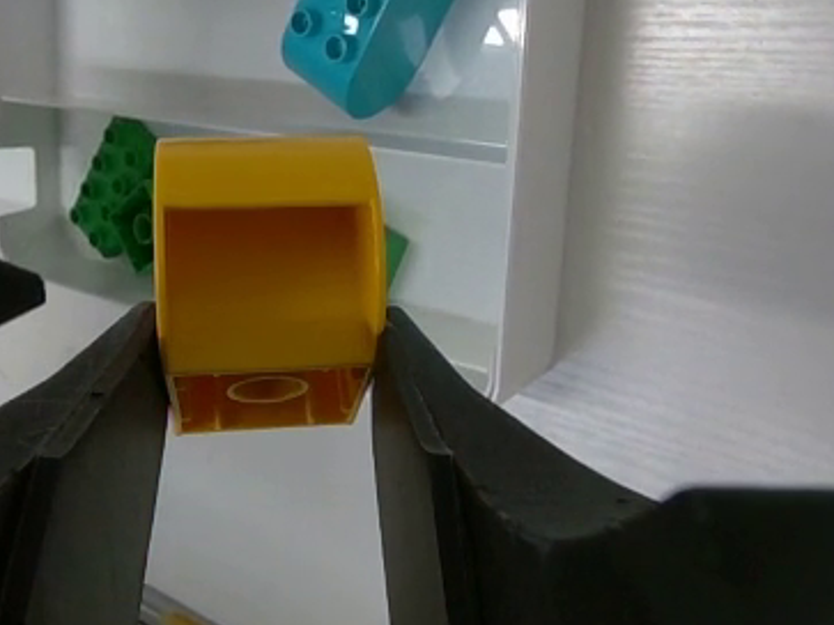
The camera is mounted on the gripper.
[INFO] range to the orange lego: 131 millimeters
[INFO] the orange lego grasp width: 33 millimeters
